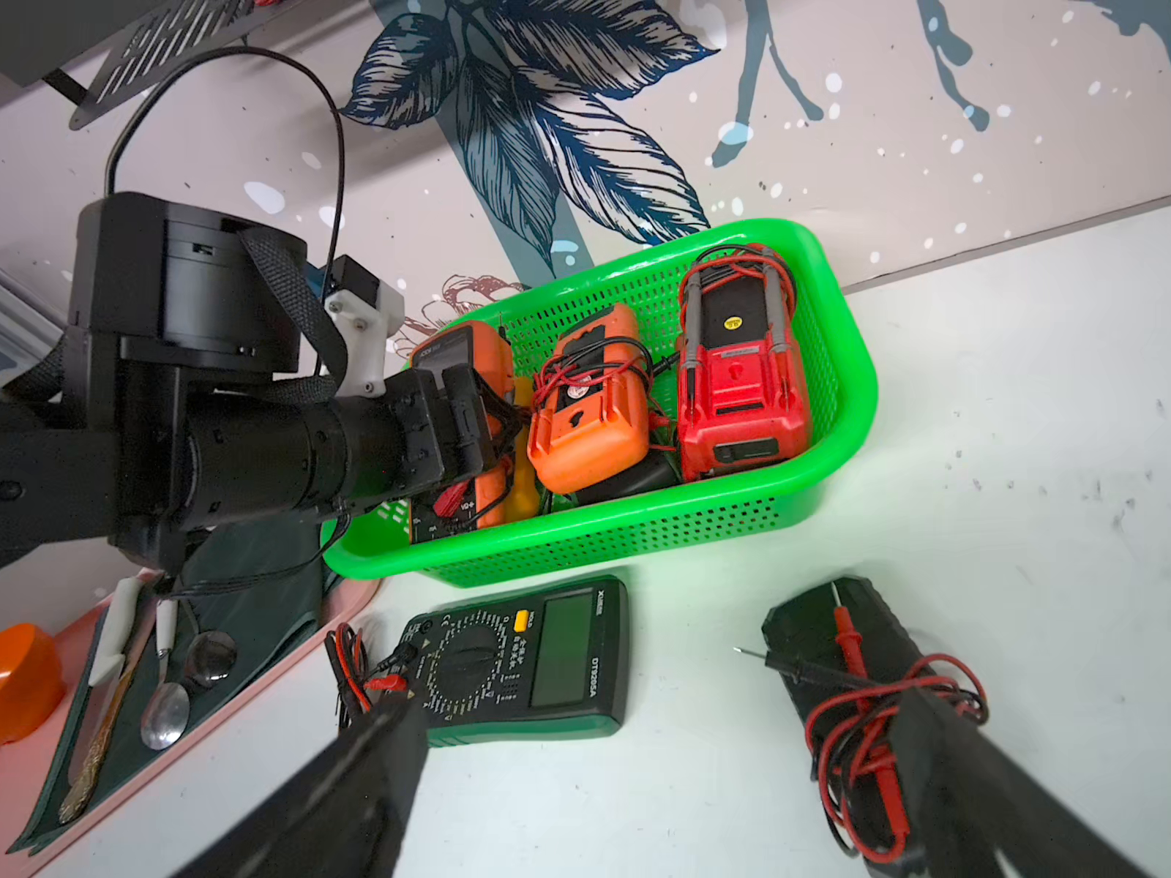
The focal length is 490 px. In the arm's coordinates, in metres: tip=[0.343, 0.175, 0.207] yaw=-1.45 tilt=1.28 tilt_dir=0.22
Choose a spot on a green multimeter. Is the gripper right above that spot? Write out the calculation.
Green multimeter: at (519, 661)
Spot straight below the gripper: (787, 868)
Offset right in the picture ≈ -0.145 m
Offset up in the picture ≈ 0.094 m
Picture right, in the arm's axes = (cos(yaw), sin(yaw)) = (cos(-1.45), sin(-1.45)) = (0.121, -0.993)
Picture up, in the arm's axes = (-sin(yaw), cos(yaw)) = (0.993, 0.121)
Move = offset right × picture right + offset up × picture up = -0.145 × (0.121, -0.993) + 0.094 × (0.993, 0.121) = (0.076, 0.155) m
Target = tip + move = (0.343, 0.175) + (0.076, 0.155) = (0.419, 0.330) m
Distance to move = √(0.076² + 0.155²) = 0.173 m
Lined up (within 0.02 m)? 0.173 ≥ 0.02, so no
